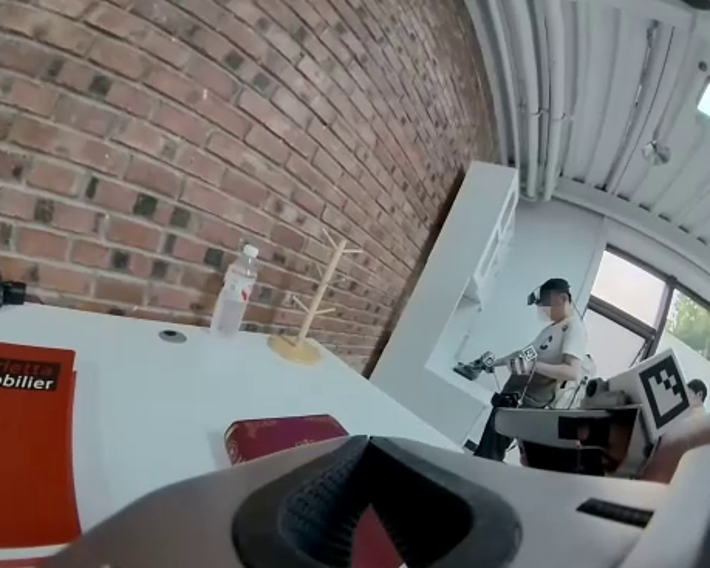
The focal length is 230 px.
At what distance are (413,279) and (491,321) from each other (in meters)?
1.156

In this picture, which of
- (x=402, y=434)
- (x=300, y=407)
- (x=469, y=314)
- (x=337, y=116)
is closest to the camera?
(x=300, y=407)

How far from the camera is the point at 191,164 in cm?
41.6

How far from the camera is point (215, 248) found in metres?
0.514

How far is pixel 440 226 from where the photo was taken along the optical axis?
1317 millimetres

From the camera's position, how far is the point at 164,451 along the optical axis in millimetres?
178

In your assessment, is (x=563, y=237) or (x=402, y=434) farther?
(x=563, y=237)

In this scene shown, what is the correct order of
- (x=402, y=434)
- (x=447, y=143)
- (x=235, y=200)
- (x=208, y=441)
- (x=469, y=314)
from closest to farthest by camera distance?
1. (x=208, y=441)
2. (x=402, y=434)
3. (x=235, y=200)
4. (x=447, y=143)
5. (x=469, y=314)

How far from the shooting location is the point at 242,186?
514mm

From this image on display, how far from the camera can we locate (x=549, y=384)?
3.252 feet

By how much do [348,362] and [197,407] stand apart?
0.899m

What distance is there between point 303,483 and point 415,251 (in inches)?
48.27

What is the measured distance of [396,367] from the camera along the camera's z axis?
3.718 ft

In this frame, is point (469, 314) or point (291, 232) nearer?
point (291, 232)

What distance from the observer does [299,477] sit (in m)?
0.058

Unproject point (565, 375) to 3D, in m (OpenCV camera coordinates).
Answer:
(1.100, 0.433, 0.889)

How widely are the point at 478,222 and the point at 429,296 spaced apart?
1.504ft

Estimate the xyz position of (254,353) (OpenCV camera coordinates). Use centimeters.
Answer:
(-24.0, 15.9, 51.3)

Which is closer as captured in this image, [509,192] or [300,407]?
[300,407]

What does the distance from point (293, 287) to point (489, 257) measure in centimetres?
107.5

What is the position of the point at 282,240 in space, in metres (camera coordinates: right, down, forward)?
(-0.201, -0.123, 0.643)

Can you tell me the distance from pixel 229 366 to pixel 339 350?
2.115 ft

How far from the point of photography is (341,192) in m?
0.736
